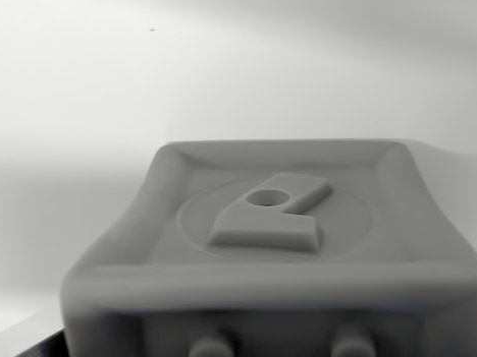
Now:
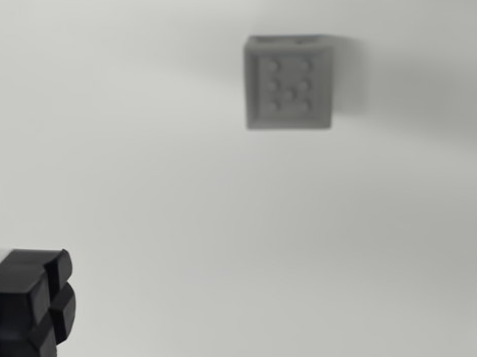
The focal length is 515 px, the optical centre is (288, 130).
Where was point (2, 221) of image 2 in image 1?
out of view
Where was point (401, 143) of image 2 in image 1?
out of view
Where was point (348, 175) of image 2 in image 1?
out of view
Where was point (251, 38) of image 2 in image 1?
[167, 150]
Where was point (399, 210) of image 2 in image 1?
out of view
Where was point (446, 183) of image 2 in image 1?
out of view
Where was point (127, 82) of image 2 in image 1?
out of view
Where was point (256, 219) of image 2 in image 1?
out of view
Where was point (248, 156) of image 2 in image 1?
out of view
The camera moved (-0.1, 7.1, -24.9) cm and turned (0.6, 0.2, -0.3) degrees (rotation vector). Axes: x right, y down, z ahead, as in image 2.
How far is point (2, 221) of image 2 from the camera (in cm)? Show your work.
Same point in image 1: out of view, so can't triangulate
Depth ≈ 40.6 cm
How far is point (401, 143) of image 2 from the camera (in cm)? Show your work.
Same point in image 1: out of view, so can't triangulate
Depth ≈ 38.4 cm
